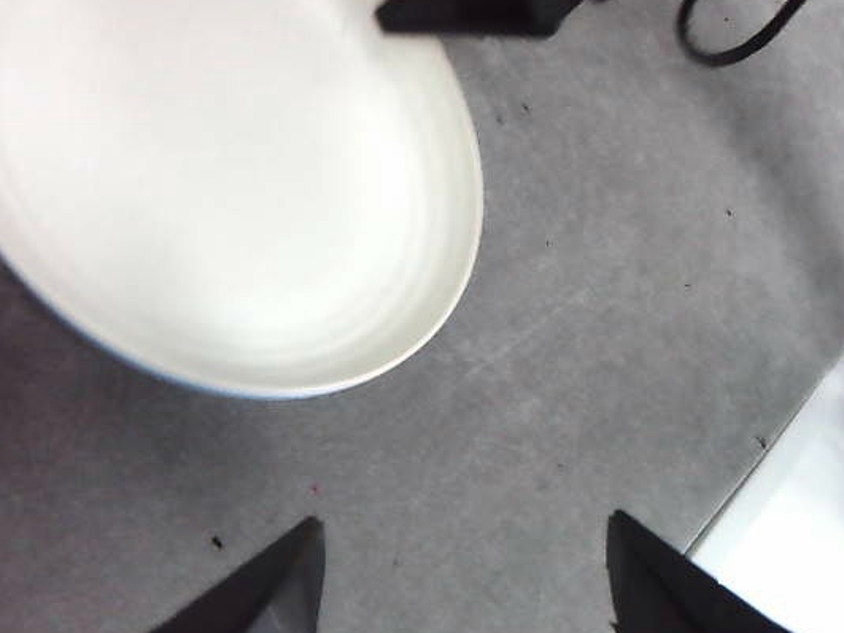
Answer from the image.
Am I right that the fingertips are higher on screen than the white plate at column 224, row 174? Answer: No.
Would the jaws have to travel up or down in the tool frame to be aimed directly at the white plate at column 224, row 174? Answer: Up.
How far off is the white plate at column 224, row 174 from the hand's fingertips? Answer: 217 millimetres.
